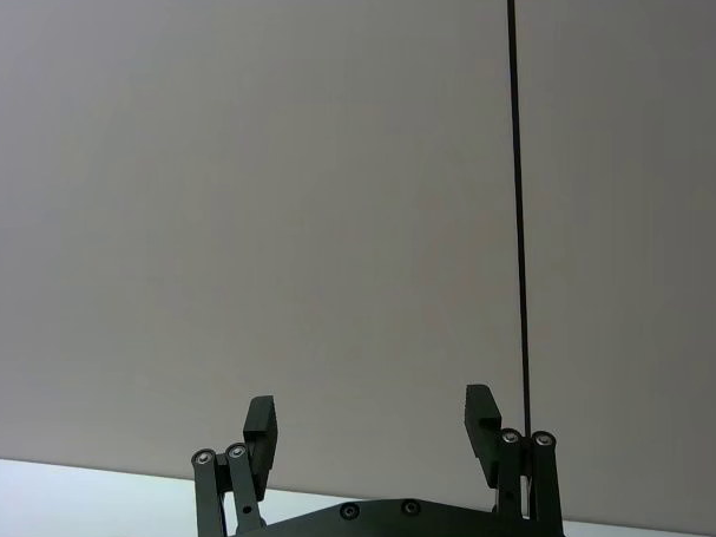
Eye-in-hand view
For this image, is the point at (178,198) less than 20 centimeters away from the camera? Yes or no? no
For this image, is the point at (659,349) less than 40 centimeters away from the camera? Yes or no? yes
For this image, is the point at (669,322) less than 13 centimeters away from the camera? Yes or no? no
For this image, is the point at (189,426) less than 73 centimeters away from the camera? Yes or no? yes
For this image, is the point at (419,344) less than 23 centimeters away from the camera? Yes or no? no
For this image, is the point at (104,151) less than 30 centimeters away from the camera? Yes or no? no
